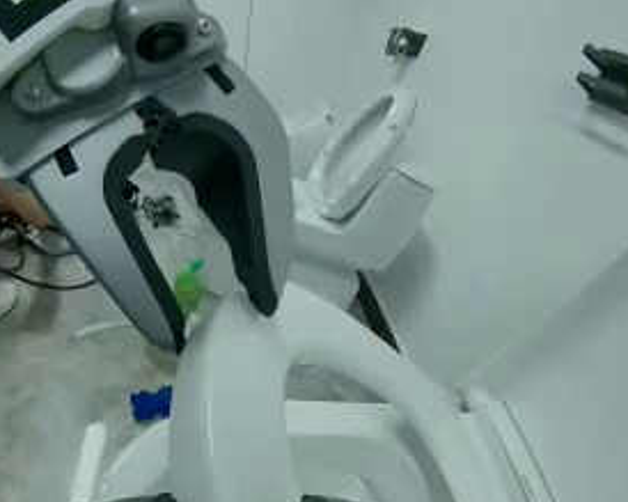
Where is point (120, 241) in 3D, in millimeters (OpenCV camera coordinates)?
(-73, -6, 120)

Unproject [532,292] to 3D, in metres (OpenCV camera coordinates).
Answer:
(0.547, 0.081, 0.823)

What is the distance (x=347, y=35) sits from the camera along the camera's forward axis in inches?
101.67

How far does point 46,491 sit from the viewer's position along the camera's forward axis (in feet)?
1.525

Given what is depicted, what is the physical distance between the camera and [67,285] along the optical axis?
974 mm

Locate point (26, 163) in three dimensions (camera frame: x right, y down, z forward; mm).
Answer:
(-102, -38, 103)

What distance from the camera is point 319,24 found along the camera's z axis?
2.523 metres

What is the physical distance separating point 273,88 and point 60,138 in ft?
9.423

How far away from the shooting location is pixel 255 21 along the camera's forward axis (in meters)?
2.448

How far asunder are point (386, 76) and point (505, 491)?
200.7 centimetres

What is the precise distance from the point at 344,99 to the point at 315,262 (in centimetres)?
167.7

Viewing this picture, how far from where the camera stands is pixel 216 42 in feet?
0.445

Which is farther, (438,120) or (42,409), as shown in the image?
(438,120)

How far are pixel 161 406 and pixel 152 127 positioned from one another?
2.558 ft

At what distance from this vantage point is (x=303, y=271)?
1.201 meters

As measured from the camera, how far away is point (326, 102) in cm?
279.1

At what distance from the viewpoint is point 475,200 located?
43.70 inches

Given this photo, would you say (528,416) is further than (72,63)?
Yes

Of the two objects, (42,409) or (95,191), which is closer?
(95,191)

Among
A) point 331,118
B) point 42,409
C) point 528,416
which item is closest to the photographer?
point 528,416

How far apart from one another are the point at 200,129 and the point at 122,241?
0.056 meters

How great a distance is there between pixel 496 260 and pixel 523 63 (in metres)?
0.640

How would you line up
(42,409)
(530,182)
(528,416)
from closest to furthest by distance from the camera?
(528,416), (42,409), (530,182)
